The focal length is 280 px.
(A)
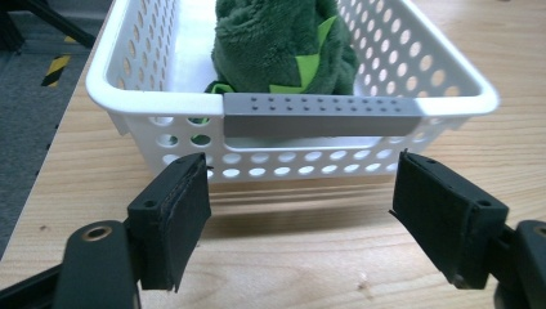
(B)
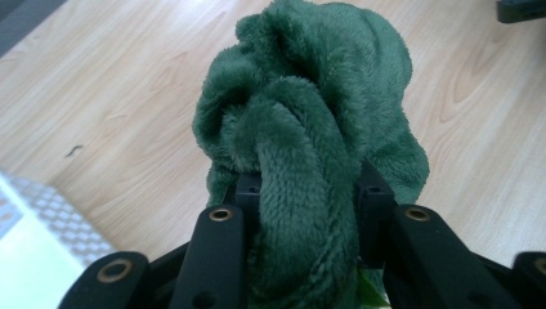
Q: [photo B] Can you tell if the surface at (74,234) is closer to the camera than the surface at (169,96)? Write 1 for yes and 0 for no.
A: 1
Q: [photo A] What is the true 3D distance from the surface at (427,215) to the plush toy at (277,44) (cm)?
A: 9.5
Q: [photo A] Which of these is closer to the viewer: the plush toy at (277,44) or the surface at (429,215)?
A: surface at (429,215)
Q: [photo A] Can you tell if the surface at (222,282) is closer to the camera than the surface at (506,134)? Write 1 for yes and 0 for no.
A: 1
